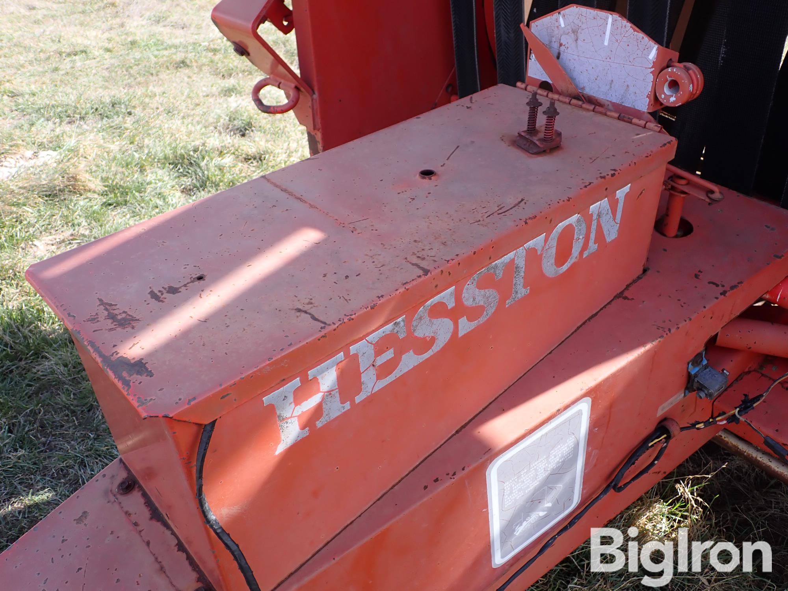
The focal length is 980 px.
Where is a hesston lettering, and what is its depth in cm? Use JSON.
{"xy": [439, 326], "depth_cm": 126.3}
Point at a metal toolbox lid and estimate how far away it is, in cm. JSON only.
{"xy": [320, 250], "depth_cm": 126.6}
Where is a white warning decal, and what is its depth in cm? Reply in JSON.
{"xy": [537, 481], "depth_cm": 145.6}
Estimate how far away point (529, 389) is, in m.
1.426
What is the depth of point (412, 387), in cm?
128.0
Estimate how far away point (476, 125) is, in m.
1.525
